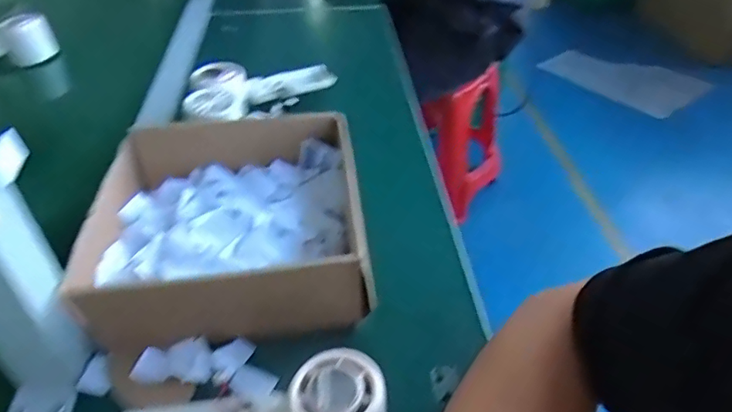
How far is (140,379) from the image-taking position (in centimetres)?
38.5

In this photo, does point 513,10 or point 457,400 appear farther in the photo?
point 513,10

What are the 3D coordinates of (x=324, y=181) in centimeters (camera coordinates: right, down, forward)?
(-3.8, -2.2, 50.3)

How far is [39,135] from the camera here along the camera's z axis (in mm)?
1387

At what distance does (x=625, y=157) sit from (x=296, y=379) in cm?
168.8

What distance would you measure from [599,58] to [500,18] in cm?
139.8

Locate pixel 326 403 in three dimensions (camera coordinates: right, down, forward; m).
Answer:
(-0.023, 0.114, 0.316)

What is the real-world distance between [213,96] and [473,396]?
0.422 metres

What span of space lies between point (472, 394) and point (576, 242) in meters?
1.435

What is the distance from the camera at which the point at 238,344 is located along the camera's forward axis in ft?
1.330

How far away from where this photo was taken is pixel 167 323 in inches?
15.69

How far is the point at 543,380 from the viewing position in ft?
1.036

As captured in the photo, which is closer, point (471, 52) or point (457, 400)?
point (457, 400)

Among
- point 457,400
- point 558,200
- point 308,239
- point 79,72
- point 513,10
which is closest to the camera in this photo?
point 457,400

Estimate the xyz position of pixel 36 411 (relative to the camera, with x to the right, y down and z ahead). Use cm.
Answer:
(-22.2, 13.9, 36.9)

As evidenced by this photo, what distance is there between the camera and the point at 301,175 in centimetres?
53.2

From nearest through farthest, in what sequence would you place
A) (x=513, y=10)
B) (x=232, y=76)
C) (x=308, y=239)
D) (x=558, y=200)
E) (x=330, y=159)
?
1. (x=308, y=239)
2. (x=330, y=159)
3. (x=232, y=76)
4. (x=513, y=10)
5. (x=558, y=200)

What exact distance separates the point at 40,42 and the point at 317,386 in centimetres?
73.5

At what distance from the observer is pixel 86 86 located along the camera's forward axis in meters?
1.480

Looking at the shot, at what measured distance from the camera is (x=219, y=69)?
0.638m

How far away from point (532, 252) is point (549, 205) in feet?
0.491

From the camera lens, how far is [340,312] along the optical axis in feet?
1.324

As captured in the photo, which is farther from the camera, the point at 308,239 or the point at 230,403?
the point at 308,239
